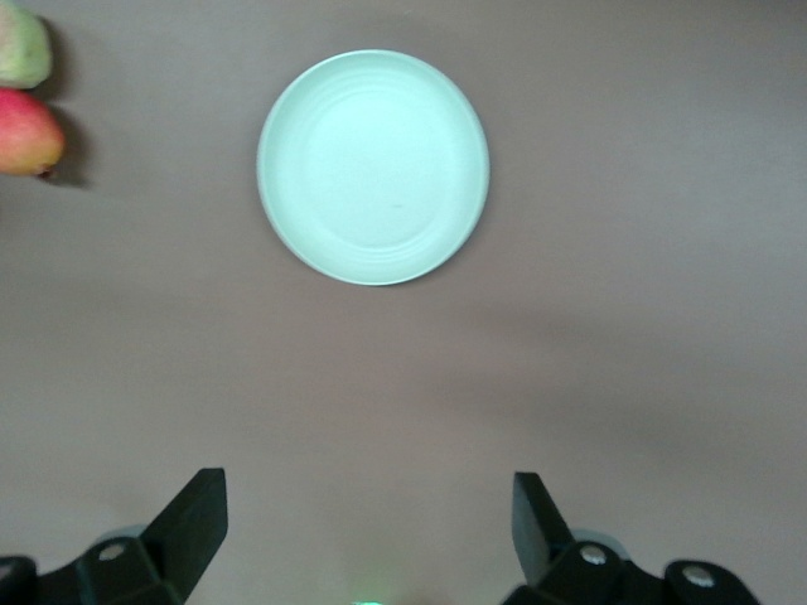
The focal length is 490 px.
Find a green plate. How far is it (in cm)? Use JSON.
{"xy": [375, 167], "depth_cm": 50.3}
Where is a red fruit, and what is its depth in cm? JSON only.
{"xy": [24, 132], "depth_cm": 45.5}
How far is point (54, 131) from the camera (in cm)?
47.8
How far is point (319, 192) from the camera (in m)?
0.510
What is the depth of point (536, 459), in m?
0.585
